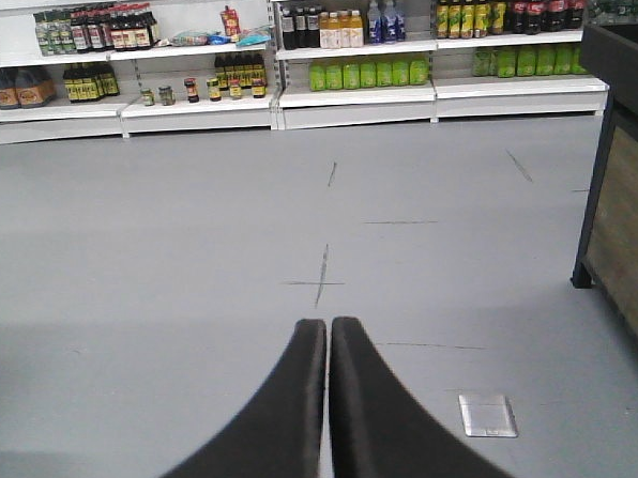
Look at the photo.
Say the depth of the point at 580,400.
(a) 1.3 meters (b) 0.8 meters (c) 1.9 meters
a
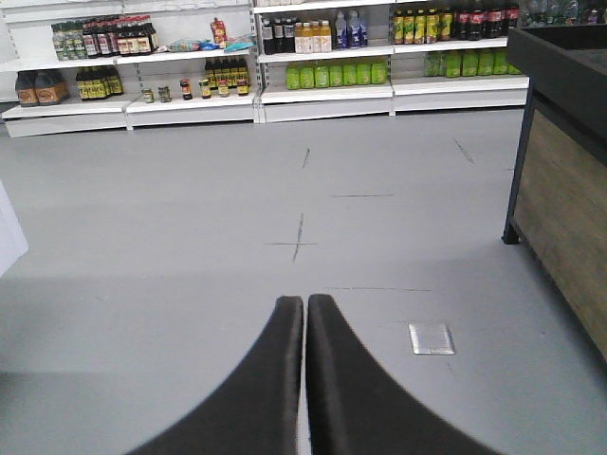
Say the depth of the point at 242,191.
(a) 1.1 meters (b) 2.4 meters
b
